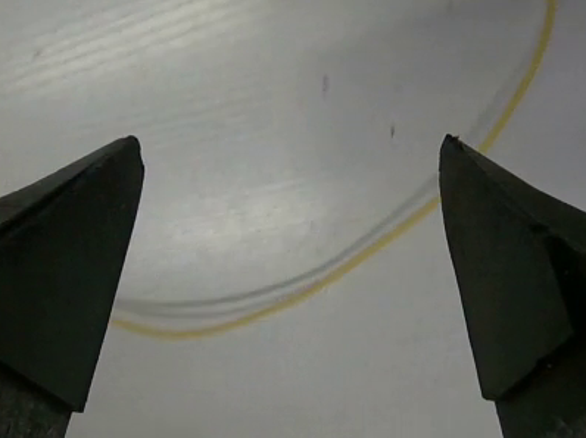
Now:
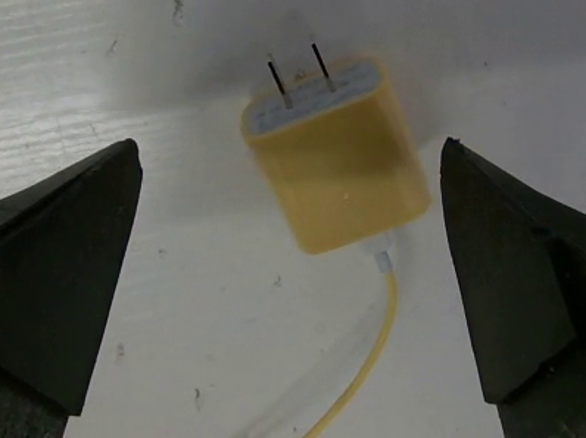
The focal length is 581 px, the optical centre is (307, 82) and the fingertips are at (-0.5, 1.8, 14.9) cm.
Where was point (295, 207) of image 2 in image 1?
out of view
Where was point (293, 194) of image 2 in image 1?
out of view
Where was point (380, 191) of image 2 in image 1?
out of view
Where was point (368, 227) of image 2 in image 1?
out of view
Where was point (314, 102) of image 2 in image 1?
out of view
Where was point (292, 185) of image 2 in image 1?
out of view
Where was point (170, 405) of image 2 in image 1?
[370, 145]
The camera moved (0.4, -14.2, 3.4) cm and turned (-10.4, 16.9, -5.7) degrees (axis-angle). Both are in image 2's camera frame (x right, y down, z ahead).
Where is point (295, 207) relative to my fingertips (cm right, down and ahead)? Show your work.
Same point in image 1: out of view, so can't triangulate
Estimated depth ≈ 15.7 cm
Right of the camera = (x - centre x) * depth / focal length = (295 - 307) * 15.7 / 581 = -0.3 cm
Down from the camera = (y - centre y) * depth / focal length = (207 - 82) * 15.7 / 581 = 3.4 cm
Offset = (right, down, depth) - fingertips = (-0.3, 3.4, 15.7) - (-0.5, 1.8, 14.9) = (0.2, 1.6, 0.8) cm
Between the fingers? maybe
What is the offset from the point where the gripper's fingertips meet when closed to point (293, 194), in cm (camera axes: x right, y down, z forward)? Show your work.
Same point in image 1: out of view, so can't triangulate
Estimated depth ≈ 15.5 cm
Right of the camera = (x - centre x) * depth / focal length = (293 - 307) * 15.5 / 581 = -0.4 cm
Down from the camera = (y - centre y) * depth / focal length = (194 - 82) * 15.5 / 581 = 3.0 cm
Offset = (right, down, depth) - fingertips = (-0.4, 3.0, 15.5) - (-0.5, 1.8, 14.9) = (0.1, 1.2, 0.6) cm
Between the fingers? maybe
